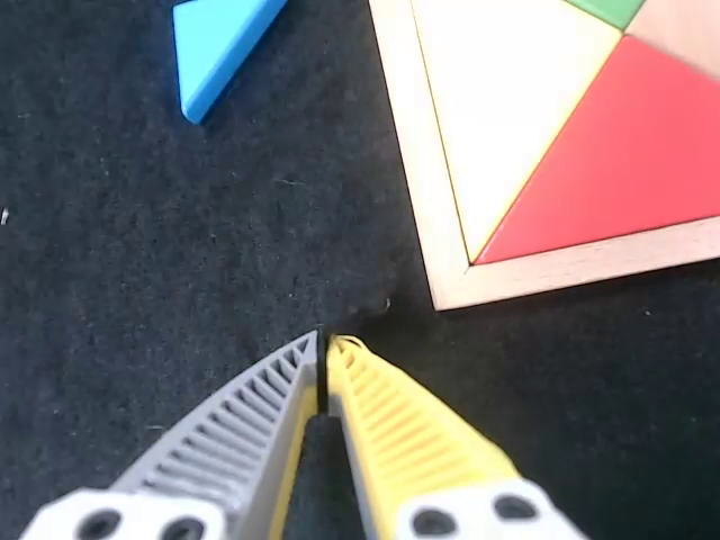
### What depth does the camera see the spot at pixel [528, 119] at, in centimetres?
13.4 centimetres.

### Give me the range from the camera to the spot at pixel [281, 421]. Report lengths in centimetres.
9.6 centimetres.

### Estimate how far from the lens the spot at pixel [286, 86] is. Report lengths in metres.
0.146 metres.

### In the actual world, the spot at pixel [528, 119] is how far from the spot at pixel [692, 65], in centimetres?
4.1 centimetres.

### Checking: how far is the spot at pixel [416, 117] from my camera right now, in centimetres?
13.9 centimetres.

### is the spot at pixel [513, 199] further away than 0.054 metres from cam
Yes.

